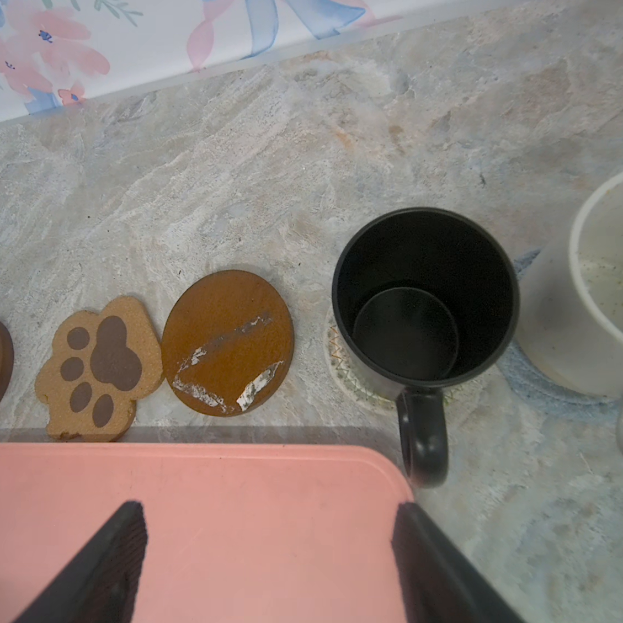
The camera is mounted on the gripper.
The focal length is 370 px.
Q: What advance is still needed to bring the fingertips level with the paw coaster at (100, 372) in centimeters? Digits only.
A: 21.0
Q: how far is the hand from the black cup at the finger tips
I need it in centimeters. Digits only.
A: 20.9
Q: Sideways move to line up with the paw coaster at (100, 372), please. I need it in centimeters.
A: left by 15.7
